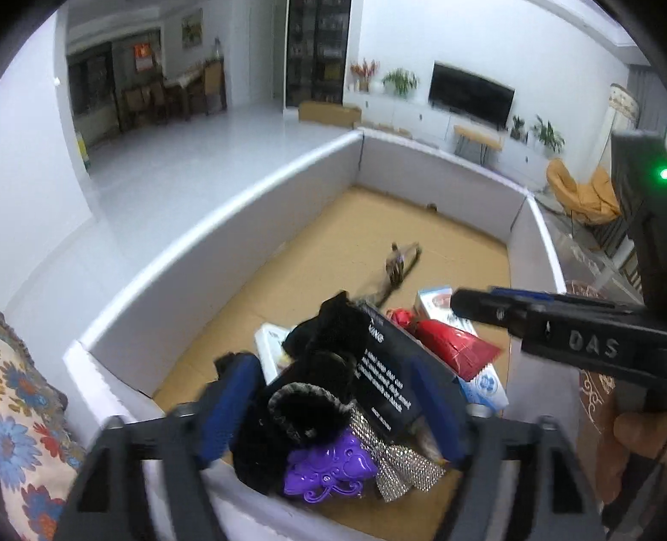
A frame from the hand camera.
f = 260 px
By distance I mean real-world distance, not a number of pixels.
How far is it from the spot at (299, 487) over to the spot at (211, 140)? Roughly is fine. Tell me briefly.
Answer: Roughly 2.9 m.
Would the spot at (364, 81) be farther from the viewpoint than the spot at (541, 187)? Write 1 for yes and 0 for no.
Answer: 1
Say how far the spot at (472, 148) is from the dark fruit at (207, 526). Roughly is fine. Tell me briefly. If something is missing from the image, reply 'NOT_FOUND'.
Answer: NOT_FOUND
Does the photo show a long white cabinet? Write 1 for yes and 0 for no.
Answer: 1
